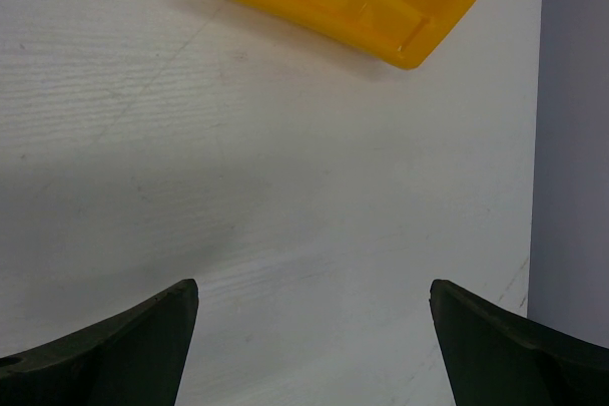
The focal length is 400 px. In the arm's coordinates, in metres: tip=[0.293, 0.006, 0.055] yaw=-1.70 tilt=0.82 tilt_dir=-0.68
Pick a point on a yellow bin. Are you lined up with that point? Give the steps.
Yellow bin: pixel (397, 23)
Where the gripper would land, going straight down: (256, 244)
Gap right in the picture ~ 0.067 m
Gap up in the picture ~ 0.111 m
Picture right, in the arm's axes = (cos(yaw), sin(yaw)) = (cos(-1.70), sin(-1.70)) = (-0.129, -0.992)
Picture up, in the arm's axes = (-sin(yaw), cos(yaw)) = (0.992, -0.129)
Move = gap right * picture right + gap up * picture up = 0.067 * (-0.129, -0.992) + 0.111 * (0.992, -0.129) = (0.101, -0.081) m
Target = tip + move = (0.293, 0.006) + (0.101, -0.081) = (0.394, -0.075) m
Length of the move = sqrt(0.101**2 + (-0.081)**2) = 0.129 m
Lined up (within 0.02 m)? 0.129 >= 0.02, so no
